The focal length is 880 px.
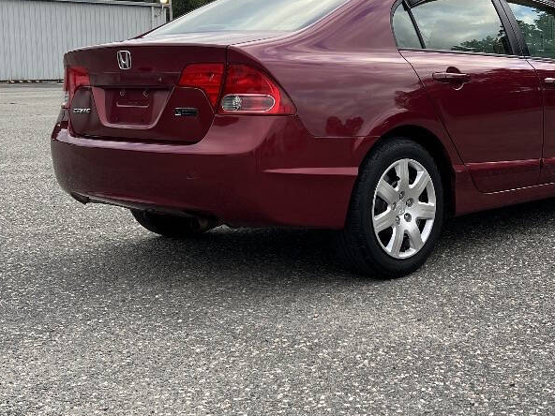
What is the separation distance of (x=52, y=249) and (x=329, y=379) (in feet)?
8.10

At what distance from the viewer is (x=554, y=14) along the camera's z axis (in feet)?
17.8

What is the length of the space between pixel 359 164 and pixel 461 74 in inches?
34.7

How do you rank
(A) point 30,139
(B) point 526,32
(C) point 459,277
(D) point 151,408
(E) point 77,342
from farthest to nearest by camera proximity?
(A) point 30,139 → (B) point 526,32 → (C) point 459,277 → (E) point 77,342 → (D) point 151,408

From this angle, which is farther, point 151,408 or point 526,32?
point 526,32

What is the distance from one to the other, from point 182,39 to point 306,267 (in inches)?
50.7

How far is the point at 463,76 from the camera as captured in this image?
4.48m

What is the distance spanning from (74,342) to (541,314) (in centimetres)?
187

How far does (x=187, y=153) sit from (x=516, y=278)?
1.66 m

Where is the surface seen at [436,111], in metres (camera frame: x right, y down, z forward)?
(0.79, -0.48, 4.31)

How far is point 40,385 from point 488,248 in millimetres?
2662

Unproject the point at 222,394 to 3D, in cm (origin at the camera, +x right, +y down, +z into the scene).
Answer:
(-17, 60, 292)

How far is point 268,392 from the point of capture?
293cm

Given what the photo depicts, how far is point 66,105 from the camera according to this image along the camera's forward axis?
4.62 meters

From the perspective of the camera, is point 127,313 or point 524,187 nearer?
point 127,313

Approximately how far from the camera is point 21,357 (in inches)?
131

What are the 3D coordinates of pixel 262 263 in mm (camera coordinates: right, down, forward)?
(-76, 285, 4605)

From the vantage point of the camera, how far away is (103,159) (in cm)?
423

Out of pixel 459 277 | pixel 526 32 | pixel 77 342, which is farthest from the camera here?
pixel 526 32

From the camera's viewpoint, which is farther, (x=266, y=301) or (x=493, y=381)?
(x=266, y=301)

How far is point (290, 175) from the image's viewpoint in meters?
3.82

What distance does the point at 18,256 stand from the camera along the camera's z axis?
16.0 ft

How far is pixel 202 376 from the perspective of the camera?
3083 mm
